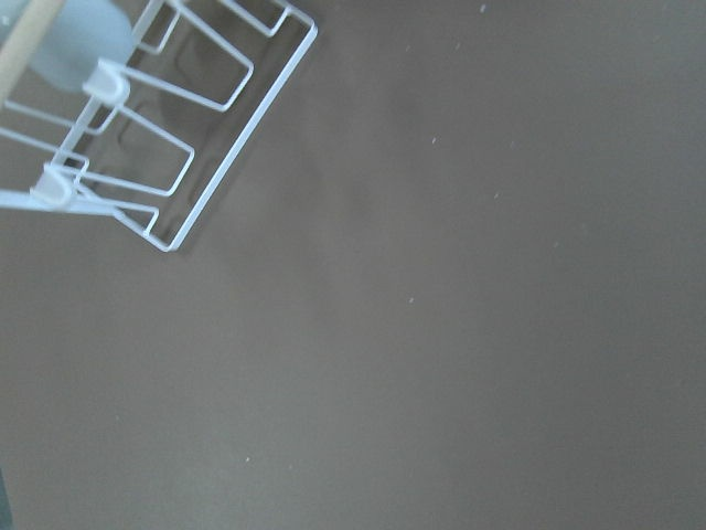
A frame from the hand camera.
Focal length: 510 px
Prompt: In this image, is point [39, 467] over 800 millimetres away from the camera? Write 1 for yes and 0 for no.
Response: 0

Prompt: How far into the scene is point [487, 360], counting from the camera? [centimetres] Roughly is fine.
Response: roughly 33 centimetres

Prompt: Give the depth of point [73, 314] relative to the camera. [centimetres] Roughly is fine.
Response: roughly 41 centimetres

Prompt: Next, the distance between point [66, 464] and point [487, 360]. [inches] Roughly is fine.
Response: roughly 14 inches

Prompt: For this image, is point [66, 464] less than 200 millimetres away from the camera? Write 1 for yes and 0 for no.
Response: 0

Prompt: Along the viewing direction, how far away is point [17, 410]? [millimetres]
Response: roughly 437 millimetres

